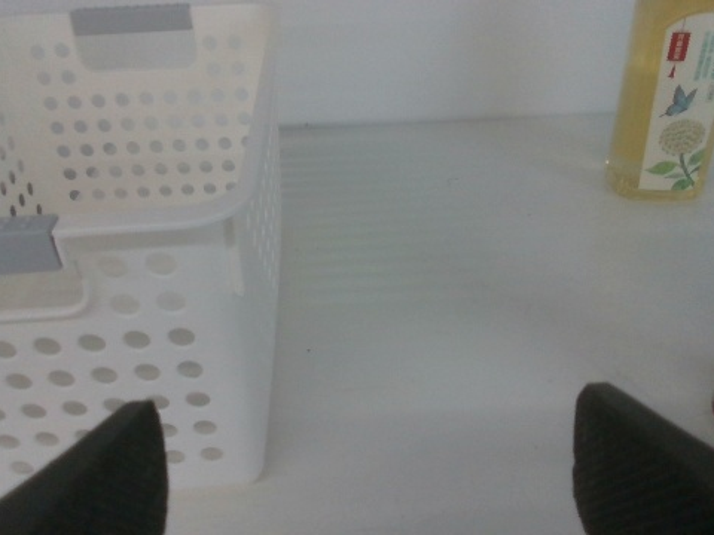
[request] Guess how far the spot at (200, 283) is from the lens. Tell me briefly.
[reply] 8.7 in.
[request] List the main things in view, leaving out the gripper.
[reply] A white basket, a bottle of yellow liquid and a white surface
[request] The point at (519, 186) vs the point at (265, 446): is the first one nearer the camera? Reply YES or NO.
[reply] NO
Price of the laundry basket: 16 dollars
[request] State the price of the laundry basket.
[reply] 16 dollars
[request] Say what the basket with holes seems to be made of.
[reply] White plastic
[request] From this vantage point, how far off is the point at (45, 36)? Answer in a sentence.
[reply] It's about 16.2 in away.
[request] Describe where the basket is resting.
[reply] The basket is on a white surface.
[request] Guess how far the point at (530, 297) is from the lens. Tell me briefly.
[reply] 15.4 in, roughly.
